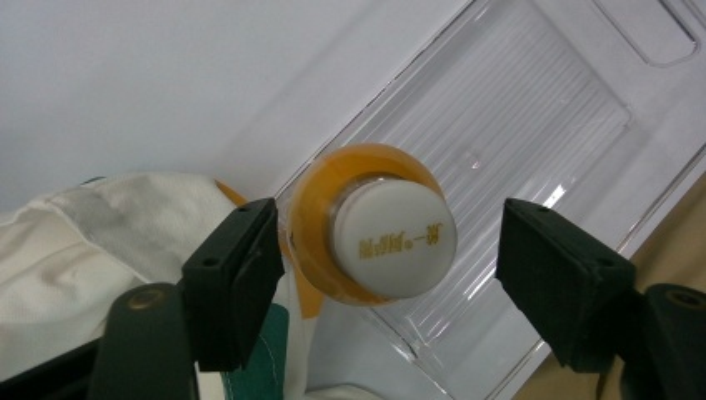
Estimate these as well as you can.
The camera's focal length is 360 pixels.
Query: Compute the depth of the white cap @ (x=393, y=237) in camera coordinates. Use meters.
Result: Roughly 0.087 meters.
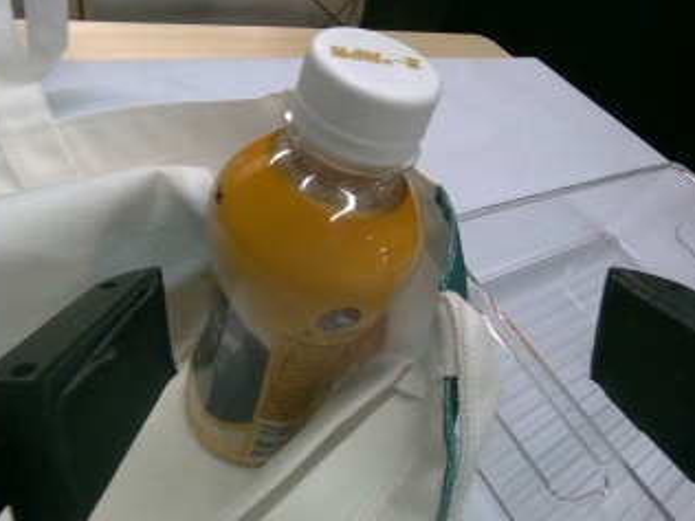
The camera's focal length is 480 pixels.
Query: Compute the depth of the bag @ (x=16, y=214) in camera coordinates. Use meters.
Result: Roughly 0.142 meters.
